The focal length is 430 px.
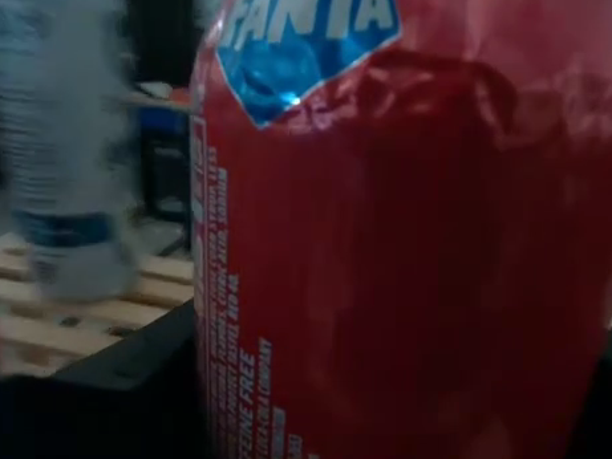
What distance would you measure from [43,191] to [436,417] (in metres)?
0.21

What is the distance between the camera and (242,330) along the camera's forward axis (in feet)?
0.20

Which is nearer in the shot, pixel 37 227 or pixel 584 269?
pixel 584 269

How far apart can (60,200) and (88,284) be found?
0.05 meters

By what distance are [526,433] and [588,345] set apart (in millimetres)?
16

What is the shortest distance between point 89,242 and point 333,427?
0.645ft

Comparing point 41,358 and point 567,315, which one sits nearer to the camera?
point 567,315

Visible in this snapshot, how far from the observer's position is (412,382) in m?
0.06

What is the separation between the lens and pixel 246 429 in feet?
0.21

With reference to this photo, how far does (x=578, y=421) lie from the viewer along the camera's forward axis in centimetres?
6.7

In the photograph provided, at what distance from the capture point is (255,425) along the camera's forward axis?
6.4cm

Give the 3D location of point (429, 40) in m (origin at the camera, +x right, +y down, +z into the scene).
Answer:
(0.014, -0.021, 0.046)

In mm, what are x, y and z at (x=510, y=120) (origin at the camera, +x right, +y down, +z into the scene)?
(23, -12, 46)

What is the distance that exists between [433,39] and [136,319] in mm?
221

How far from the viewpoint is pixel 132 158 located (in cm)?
23.7

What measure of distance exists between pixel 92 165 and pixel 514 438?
20.8cm

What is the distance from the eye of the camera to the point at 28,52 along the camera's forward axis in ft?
0.61

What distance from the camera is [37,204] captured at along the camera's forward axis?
209 mm

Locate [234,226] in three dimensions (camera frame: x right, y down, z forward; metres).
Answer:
(-0.010, 0.000, 0.060)

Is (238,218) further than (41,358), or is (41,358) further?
(41,358)

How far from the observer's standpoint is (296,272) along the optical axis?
0.182 feet
